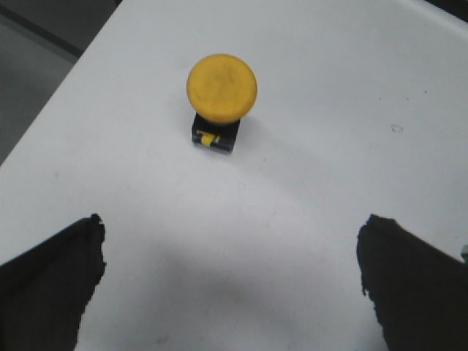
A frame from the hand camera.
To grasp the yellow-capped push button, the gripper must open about four centimetres.
